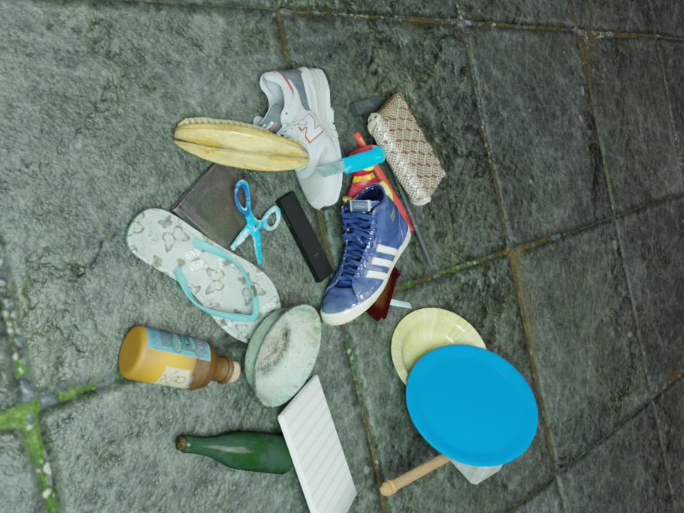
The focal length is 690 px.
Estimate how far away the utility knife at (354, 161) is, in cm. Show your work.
Opposite edges: (321, 176), (383, 152)
Actual span across the view ≈ 10.4 cm
Apparent span = sqrt((383 - 321)^2 + (176 - 152)^2) = 66 px
Depth = focal length * actual span / apparent span = 690 * 10.4 / 66 = 108.7 cm
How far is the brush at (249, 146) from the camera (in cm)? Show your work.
Opposite edges: (173, 133), (308, 158)
Actual span across the view ≈ 19.7 cm
Apparent span = sqrt((308 - 173)^2 + (158 - 133)^2) = 137 px
Depth = focal length * actual span / apparent span = 690 * 19.7 / 137 = 99.2 cm
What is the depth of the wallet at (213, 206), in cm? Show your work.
Opposite edges: (191, 185), (245, 224)
Actual span across the view ≈ 9.6 cm
Apparent span = sqrt((245 - 191)^2 + (224 - 185)^2) = 67 px
Depth = focal length * actual span / apparent span = 690 * 9.6 / 67 = 98.9 cm
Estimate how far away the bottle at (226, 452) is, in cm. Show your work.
Opposite edges: (175, 444), (290, 455)
Actual span across the view ≈ 15.9 cm
Apparent span = sqrt((290 - 175)^2 + (455 - 444)^2) = 116 px
Depth = focal length * actual span / apparent span = 690 * 15.9 / 116 = 94.6 cm
